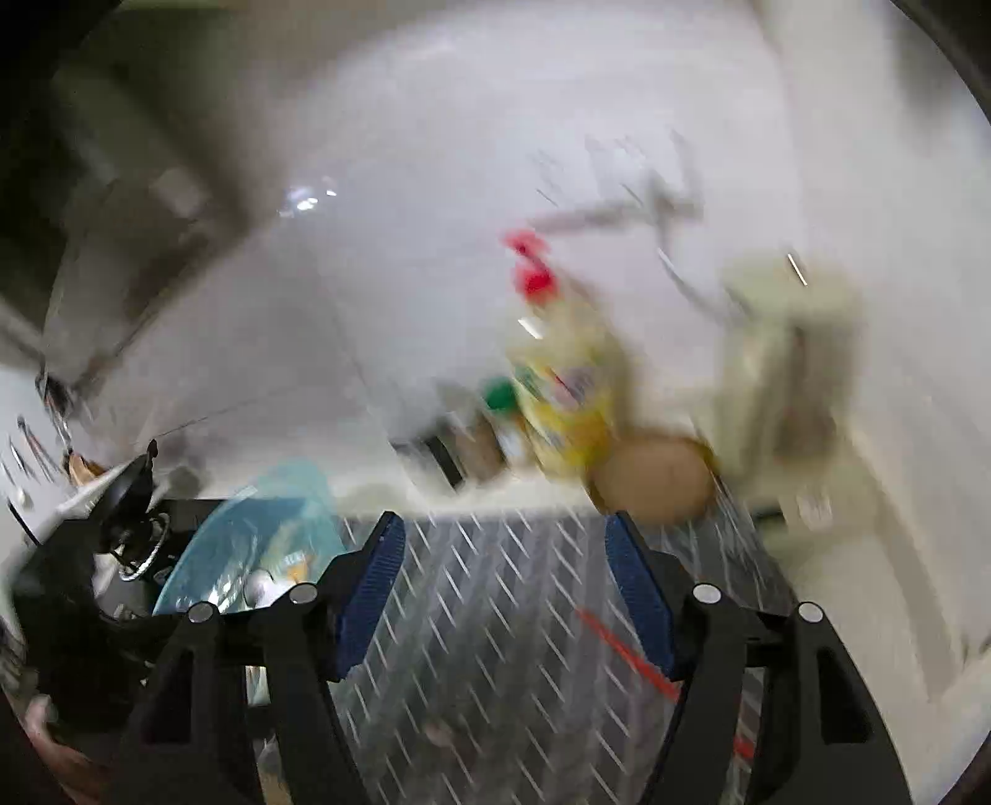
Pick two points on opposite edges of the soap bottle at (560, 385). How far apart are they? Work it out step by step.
Physical span ≈ 22.1 cm
Edges: (560, 277), (561, 475)
Span in the image = √((561 - 560)² + (475 - 277)²) = 198 px
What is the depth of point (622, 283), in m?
0.381
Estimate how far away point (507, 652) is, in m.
0.288
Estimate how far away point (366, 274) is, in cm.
41.0
